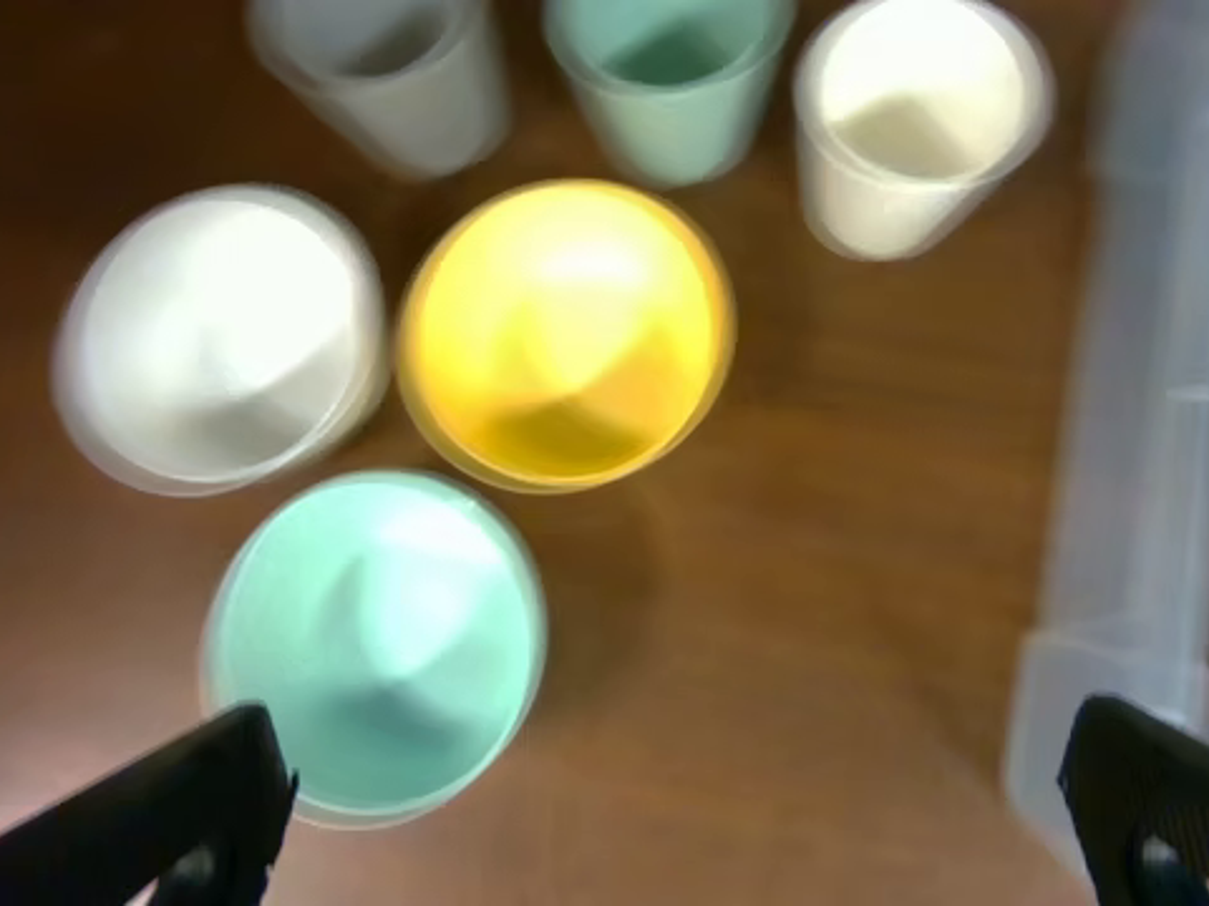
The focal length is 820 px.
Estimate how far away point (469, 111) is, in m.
0.333
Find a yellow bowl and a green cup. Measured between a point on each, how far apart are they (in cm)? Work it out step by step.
Yellow bowl: at (567, 310), depth ≈ 35.4 cm
Green cup: at (376, 632), depth ≈ 33.4 cm
Gap in the image plane ≈ 15.5 cm
Depth gap = 35.4 - 33.4 = 2.0 cm
Distance = √(gap in the image plane² + depth gap²) = √(15.5² + 2.0²) = 15.6 cm
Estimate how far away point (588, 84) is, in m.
0.300
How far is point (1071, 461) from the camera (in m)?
0.339
